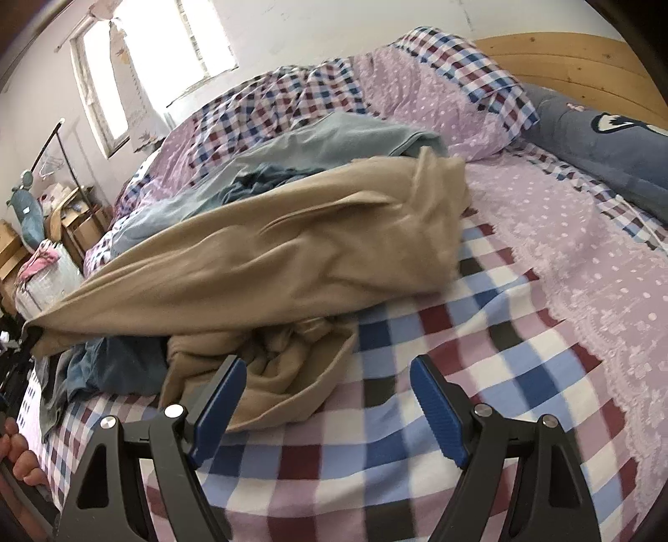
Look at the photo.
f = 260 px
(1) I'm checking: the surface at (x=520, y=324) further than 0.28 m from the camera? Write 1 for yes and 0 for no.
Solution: 0
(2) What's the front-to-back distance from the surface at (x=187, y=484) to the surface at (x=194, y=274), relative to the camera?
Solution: About 0.105 m.
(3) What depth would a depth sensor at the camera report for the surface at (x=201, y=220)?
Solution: About 0.172 m.
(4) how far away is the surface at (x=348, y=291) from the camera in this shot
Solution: About 0.174 m.
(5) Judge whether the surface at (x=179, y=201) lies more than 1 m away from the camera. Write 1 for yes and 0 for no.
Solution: 0
